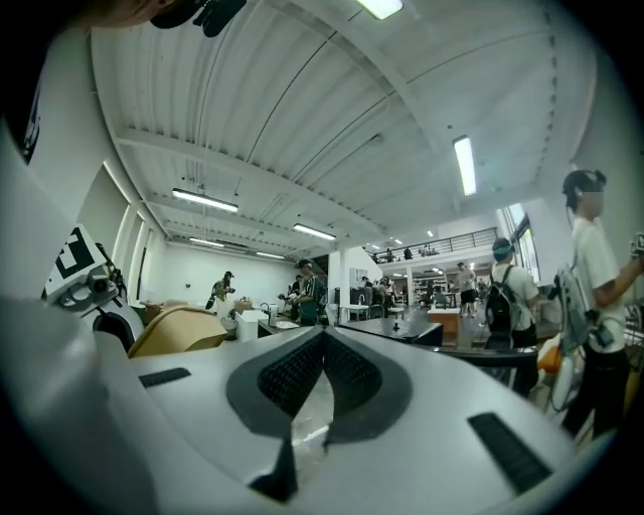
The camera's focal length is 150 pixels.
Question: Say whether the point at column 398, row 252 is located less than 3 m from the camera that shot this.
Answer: no

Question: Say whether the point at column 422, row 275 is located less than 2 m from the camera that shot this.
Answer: no

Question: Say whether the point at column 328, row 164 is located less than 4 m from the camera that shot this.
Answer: yes

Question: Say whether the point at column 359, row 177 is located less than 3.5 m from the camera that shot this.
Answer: yes

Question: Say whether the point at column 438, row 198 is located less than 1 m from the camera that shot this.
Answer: no

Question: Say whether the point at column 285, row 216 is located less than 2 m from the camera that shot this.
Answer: no

